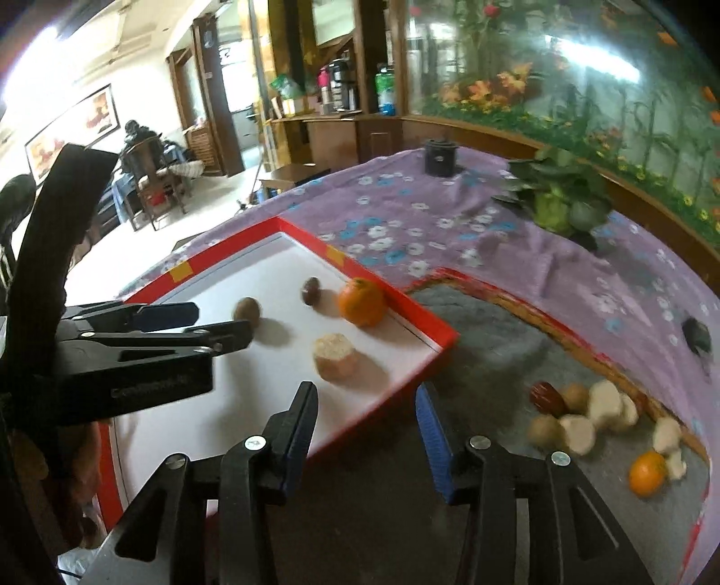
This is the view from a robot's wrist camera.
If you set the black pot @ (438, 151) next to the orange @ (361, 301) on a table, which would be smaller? The orange
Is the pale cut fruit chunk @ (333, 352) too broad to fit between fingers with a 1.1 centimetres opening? Yes
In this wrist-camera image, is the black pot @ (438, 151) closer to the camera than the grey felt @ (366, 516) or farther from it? Farther
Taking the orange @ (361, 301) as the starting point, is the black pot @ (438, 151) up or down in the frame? Up
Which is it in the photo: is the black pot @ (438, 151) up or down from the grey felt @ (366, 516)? Up
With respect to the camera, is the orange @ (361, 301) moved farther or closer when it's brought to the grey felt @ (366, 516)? Closer
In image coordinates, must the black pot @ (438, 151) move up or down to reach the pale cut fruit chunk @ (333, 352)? Down
